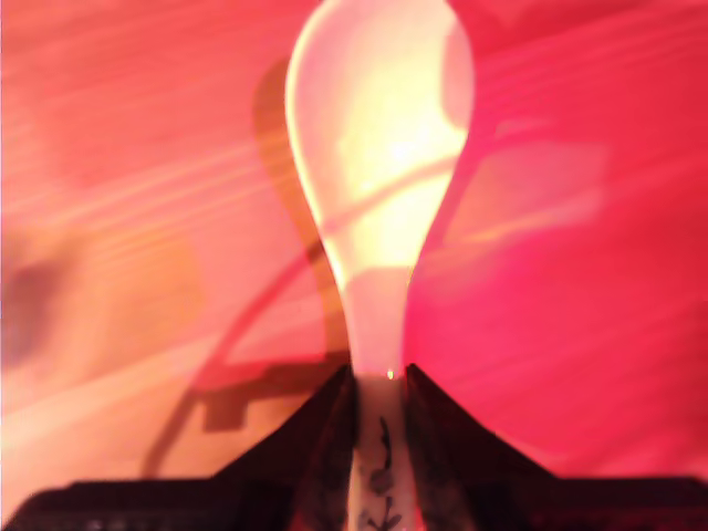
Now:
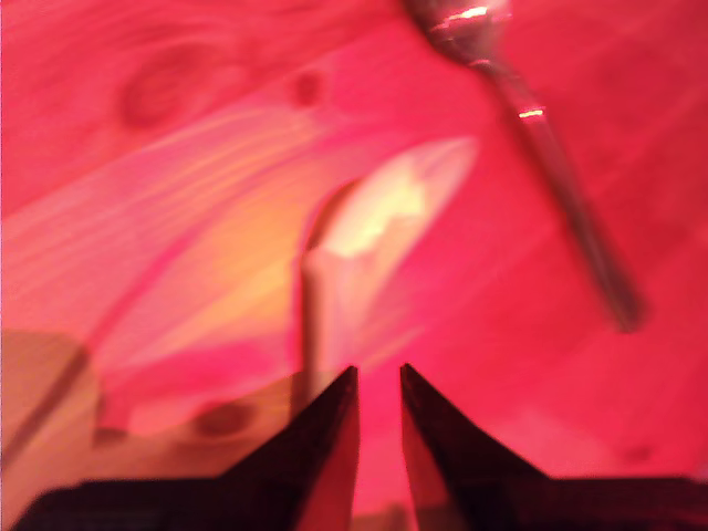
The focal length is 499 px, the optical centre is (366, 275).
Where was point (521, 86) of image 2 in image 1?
out of view
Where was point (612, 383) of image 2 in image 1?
out of view
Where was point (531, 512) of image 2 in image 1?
on the gripper
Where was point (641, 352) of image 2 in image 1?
out of view
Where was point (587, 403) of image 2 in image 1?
out of view
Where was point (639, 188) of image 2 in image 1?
out of view
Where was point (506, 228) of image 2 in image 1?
out of view
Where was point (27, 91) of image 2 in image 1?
out of view
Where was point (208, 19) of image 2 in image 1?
out of view
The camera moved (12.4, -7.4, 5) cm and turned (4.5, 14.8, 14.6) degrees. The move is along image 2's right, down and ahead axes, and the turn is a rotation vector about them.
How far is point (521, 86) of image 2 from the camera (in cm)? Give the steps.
In image 1: out of view, so can't triangulate
Depth by eye ~ 20.3 cm
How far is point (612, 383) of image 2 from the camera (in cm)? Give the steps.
In image 1: out of view, so can't triangulate
Depth by eye ~ 20.8 cm
